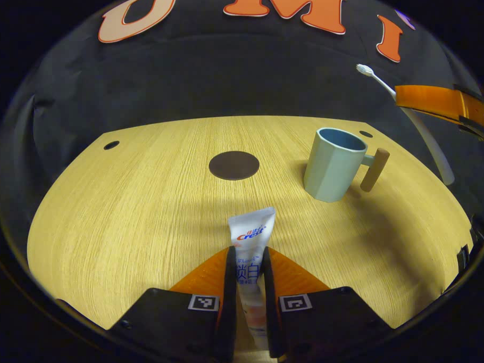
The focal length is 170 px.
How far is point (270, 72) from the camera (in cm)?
35.0
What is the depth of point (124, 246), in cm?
17.0
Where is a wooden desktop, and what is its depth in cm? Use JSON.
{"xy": [131, 215], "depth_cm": 21.2}
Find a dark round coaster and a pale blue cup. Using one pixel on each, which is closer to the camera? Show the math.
Dark round coaster: pixel (233, 165), depth ~ 30.8 cm
Pale blue cup: pixel (333, 164), depth ~ 20.8 cm
Compare the depths: 20.8 < 30.8
Answer: pale blue cup
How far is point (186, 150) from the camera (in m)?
0.35
